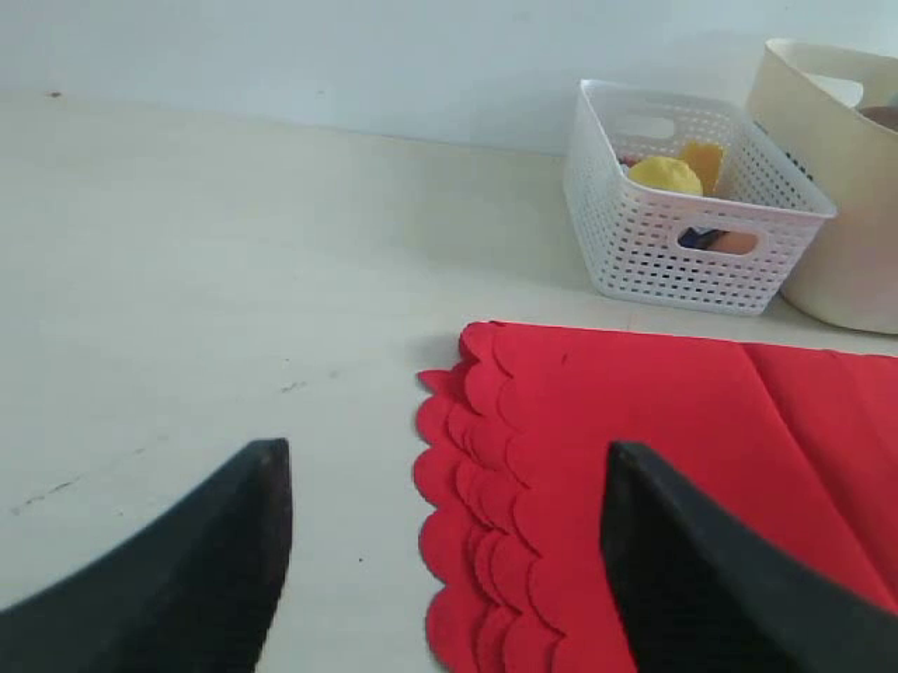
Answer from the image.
How much lateral travel brings the tool tip in line with the red cloth @ x=783, y=431?
Right 19.0 cm.
what's the forward distance to the red cloth @ x=783, y=431 from the fingertips along the tool axis
24.4 cm.
